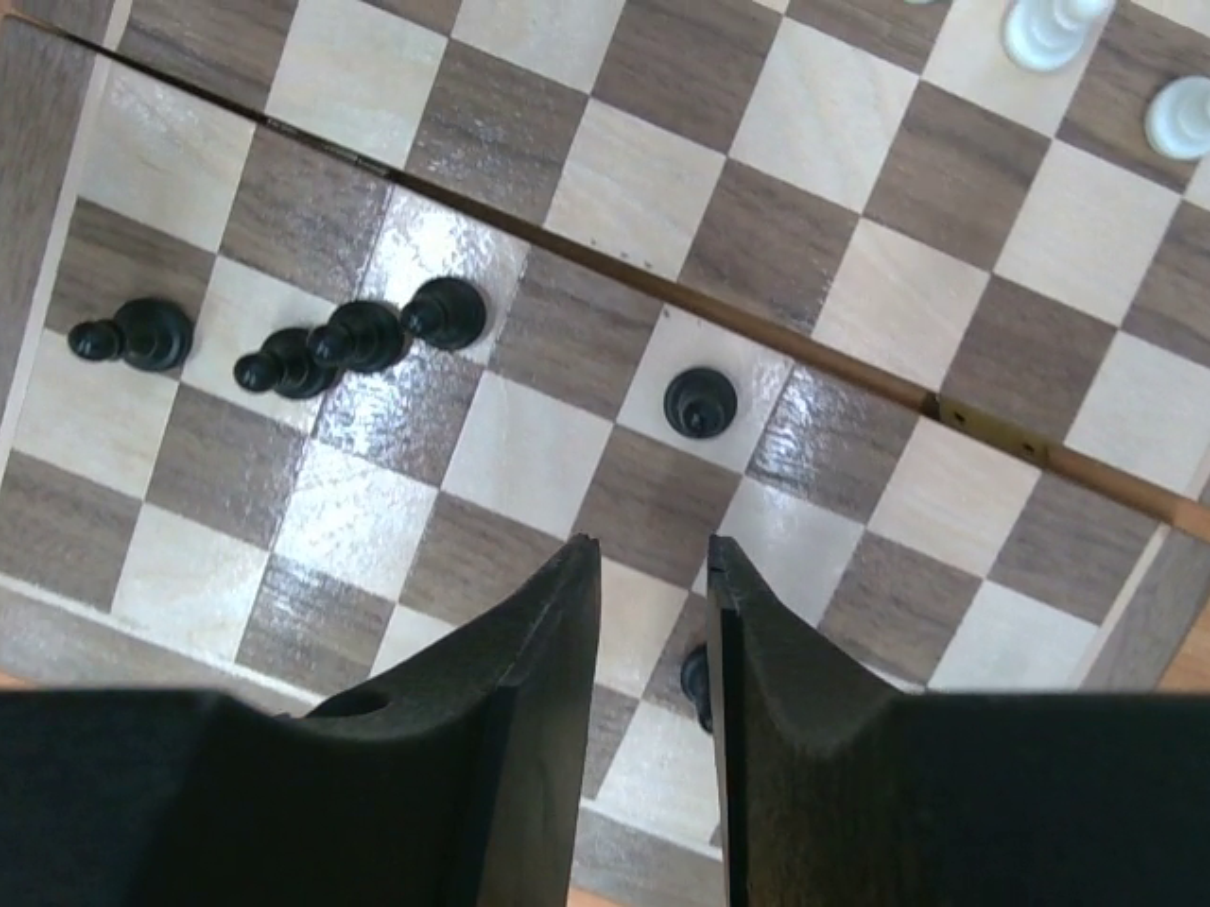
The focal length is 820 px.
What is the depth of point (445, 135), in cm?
16.7
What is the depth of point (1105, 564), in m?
0.186
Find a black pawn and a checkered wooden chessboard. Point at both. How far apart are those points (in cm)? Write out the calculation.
Black pawn: pixel (142, 339), depth ≈ 16.6 cm
Checkered wooden chessboard: pixel (806, 152), depth ≈ 16.8 cm
Difference across the image ≈ 14.2 cm
Depth difference = 16.8 - 16.6 = 0.2 cm
Straight-line distance = √(difference across the image² + depth difference²) = √(14.2² + 0.2²) = 14.2 cm
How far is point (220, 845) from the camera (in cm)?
3.6
